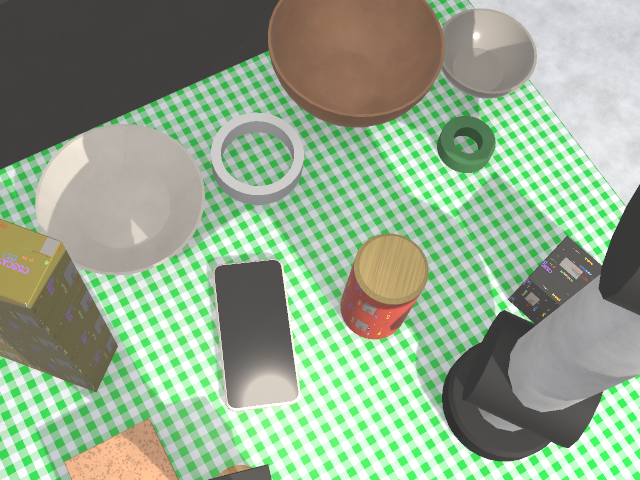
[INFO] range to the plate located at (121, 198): 86 cm.
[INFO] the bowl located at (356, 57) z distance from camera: 95 cm.
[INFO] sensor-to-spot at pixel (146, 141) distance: 87 cm.
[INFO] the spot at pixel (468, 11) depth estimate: 94 cm.
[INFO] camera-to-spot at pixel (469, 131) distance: 92 cm.
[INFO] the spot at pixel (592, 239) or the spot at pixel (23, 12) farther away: The spot at pixel (23, 12).
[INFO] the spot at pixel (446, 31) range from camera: 94 cm.
